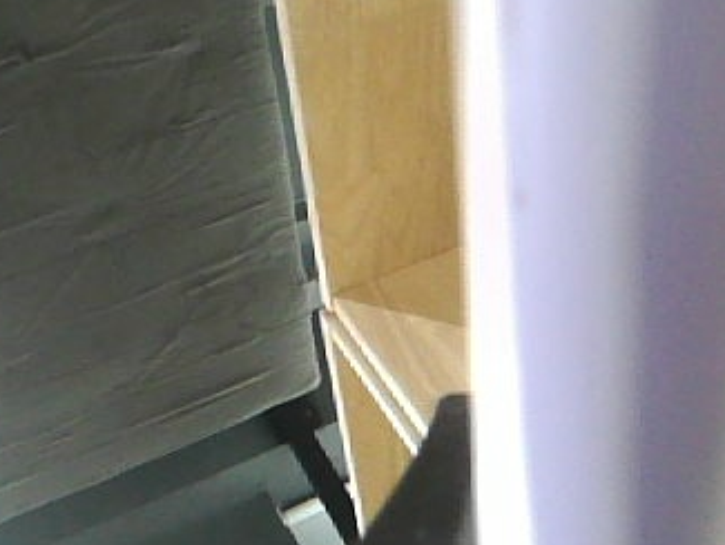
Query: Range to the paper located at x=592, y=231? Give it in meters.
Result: The camera is 0.093 meters from the paper located at x=592, y=231.
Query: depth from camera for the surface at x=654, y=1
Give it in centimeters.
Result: 9.0 centimeters or so.
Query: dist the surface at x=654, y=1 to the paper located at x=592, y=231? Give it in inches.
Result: Looks like 0.8 inches.
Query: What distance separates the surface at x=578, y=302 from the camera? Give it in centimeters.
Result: It's 9.4 centimeters away.
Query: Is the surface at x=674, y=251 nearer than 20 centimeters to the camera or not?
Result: Yes.
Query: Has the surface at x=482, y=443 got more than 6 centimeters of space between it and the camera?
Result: Yes.
